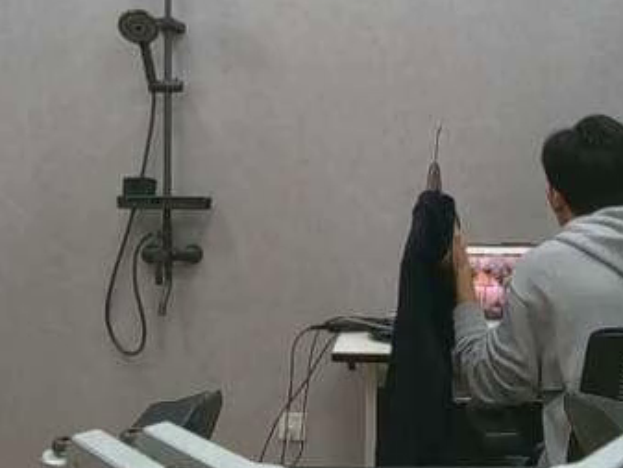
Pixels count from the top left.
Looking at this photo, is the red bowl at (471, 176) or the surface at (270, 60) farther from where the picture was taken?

not in the image

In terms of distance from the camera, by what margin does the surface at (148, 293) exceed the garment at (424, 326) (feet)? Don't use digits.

four feet

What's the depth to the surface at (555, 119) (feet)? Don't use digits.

seven feet

